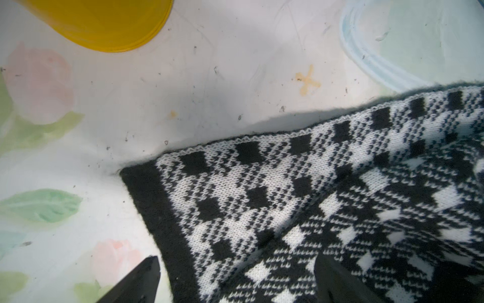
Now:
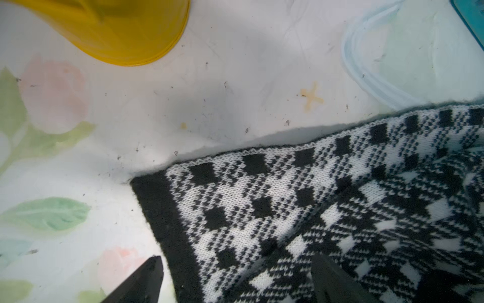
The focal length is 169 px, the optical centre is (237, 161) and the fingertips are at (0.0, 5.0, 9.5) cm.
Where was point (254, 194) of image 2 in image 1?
[249, 184]
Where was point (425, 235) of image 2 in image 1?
[432, 225]
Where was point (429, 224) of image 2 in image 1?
[436, 213]
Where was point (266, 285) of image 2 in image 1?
[263, 277]
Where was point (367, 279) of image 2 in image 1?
[372, 273]
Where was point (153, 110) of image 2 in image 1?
[140, 98]
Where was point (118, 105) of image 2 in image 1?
[105, 93]
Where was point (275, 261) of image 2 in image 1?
[272, 252]
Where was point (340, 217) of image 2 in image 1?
[340, 207]
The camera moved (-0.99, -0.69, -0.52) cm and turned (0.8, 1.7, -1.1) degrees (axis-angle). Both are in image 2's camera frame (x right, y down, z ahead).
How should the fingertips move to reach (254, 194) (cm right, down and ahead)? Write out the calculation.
In image 1: (249, 184)
Lens distortion: small, but non-square pixels can throw off triangulation
Depth by eye: about 14.9 cm
Right of the camera: about 1.6 cm
Down from the camera: about 2.7 cm
Offset = (right, down, depth) - fingertips = (1.6, 2.7, 14.9) - (0.0, 5.0, 9.5) = (1.6, -2.3, 5.4) cm
Is that point where the fingertips would close? no
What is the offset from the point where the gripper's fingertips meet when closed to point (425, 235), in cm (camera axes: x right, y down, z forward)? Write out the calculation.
In image 1: (432, 225)
Lens distortion: small
Without the rotation = (432, 225) rotated by (-0.8, -1.7, 1.1) degrees = (420, 229)
Disparity in y = 229 - 235 = -6 px, too small to triangulate
Depth by eye: about 15.3 cm
Right of the camera: about 17.1 cm
Down from the camera: about 6.2 cm
Offset = (right, down, depth) - fingertips = (17.1, 6.2, 15.3) - (0.0, 5.0, 9.5) = (17.1, 1.2, 5.8) cm
Is that point where the fingertips would close? no
